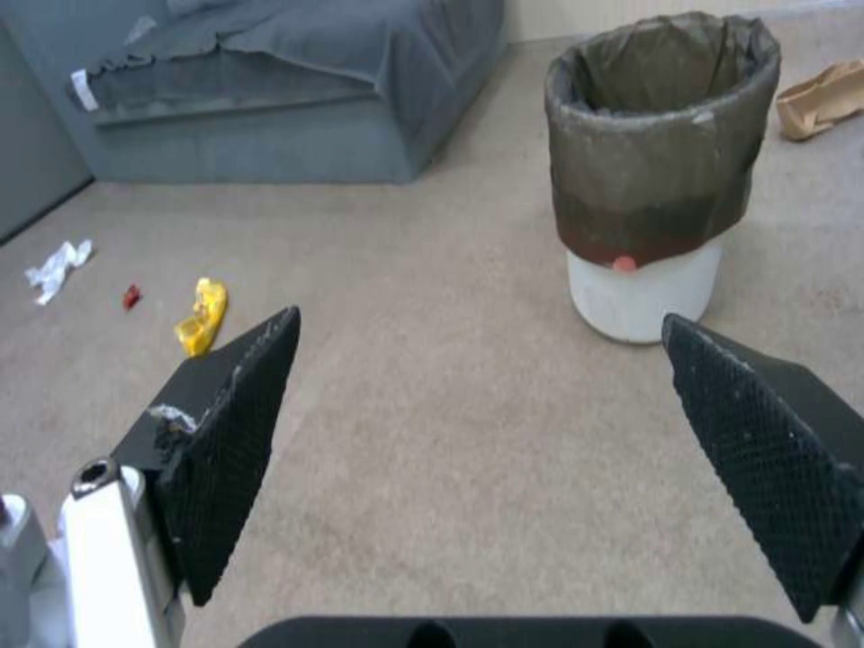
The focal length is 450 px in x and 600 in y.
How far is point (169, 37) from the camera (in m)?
1.333
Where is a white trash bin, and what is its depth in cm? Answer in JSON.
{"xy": [652, 170], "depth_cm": 46.7}
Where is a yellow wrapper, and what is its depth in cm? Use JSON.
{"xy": [202, 315], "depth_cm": 87.4}
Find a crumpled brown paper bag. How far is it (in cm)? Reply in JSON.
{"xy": [823, 99], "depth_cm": 82.1}
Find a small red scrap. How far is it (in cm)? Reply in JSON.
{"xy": [132, 296], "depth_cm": 104.5}
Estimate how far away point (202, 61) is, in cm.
111.4
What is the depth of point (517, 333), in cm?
68.2
